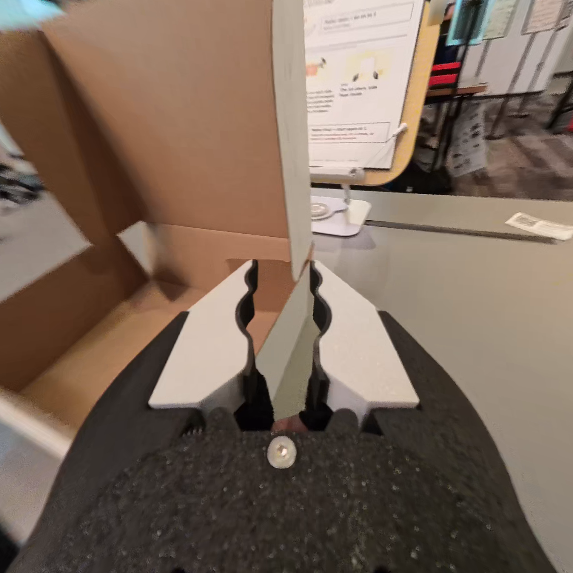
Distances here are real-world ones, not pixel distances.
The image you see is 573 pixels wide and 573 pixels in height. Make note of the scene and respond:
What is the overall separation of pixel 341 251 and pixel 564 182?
269.3cm

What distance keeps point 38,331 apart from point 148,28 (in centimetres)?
35.8

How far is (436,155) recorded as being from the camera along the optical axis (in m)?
1.714

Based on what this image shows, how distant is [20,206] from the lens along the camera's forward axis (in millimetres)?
866

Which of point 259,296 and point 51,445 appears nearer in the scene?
point 51,445

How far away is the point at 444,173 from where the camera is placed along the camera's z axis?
77.61 inches

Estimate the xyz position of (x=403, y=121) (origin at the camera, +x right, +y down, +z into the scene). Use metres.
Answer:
(0.172, -0.242, 0.354)

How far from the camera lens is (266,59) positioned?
0.660 feet

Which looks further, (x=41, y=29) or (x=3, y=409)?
(x=41, y=29)

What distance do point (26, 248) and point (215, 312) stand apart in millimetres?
807

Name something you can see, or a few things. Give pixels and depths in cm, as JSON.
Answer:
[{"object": "stand", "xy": [356, 108], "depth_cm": 37.1}]

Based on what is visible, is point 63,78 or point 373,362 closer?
point 373,362

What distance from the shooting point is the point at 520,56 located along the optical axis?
13.111 feet

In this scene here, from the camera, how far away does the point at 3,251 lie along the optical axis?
59.7 cm

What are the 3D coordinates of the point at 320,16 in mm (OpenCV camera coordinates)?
(52, -411, 366)

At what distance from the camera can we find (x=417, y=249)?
16.93 inches

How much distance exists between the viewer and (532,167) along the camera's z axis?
2.183 meters

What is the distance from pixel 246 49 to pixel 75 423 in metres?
0.407
